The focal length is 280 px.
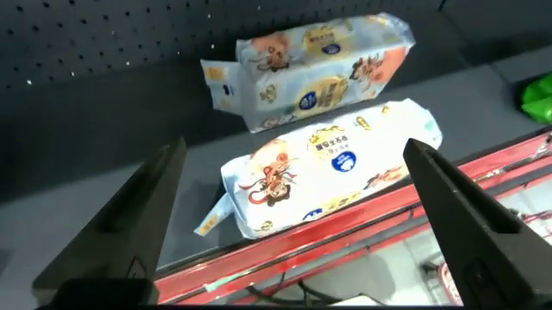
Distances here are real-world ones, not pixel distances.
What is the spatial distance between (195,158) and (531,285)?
33.8 centimetres

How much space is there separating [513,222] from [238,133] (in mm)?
329

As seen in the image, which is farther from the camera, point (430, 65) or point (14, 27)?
point (430, 65)

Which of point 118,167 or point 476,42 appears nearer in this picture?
point 118,167

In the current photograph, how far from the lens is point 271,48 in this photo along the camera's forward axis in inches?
12.29

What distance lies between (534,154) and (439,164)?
462 mm

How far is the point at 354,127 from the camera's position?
26.9 cm

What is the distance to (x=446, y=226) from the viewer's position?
97mm

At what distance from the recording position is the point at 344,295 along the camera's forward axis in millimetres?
1154

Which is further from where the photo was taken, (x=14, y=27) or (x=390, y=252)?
(x=390, y=252)

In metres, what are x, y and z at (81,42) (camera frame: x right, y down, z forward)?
(-0.253, -0.159, 0.365)

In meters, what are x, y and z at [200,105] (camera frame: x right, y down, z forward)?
(-0.105, -0.081, 0.398)

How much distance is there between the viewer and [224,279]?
335mm

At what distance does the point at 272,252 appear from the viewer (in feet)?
1.101

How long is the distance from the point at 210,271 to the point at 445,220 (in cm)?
27.5

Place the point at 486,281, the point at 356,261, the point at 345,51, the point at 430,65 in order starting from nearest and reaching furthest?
the point at 486,281, the point at 345,51, the point at 430,65, the point at 356,261

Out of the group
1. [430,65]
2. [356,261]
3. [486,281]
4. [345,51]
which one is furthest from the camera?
[356,261]

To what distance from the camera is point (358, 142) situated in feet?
0.852

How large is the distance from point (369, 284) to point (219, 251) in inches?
42.13

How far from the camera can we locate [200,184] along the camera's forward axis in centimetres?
34.6

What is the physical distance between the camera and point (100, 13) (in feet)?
1.130

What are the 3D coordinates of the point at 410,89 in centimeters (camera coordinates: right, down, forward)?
(20.8, -11.4, 42.9)

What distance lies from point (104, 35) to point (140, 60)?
5.5 cm
